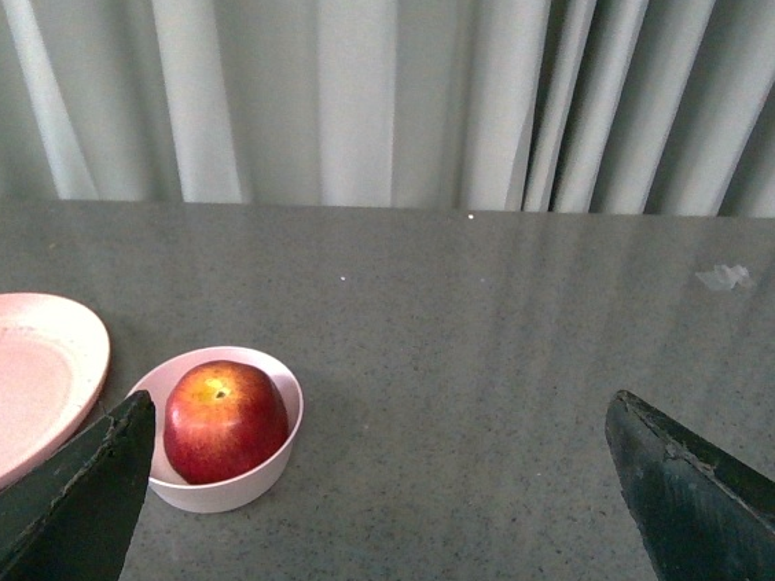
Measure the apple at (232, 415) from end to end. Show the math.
Actual size ≈ 8.0 cm
Edges: (163, 438), (282, 399)
Size in the image = √((282 - 163)² + (438 - 399)²) = 125 px
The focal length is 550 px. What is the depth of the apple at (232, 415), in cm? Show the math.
Distance from the camera = focal length · actual size / size in the image = 550 · 8.0 / 125 = 35.2 cm
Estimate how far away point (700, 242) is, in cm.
65.9
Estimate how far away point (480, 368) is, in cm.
46.6
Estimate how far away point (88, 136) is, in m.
0.714
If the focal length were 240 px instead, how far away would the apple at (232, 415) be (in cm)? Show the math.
Distance from the camera = focal length · actual size / size in the image = 240 · 8.0 / 125 = 15.4 cm
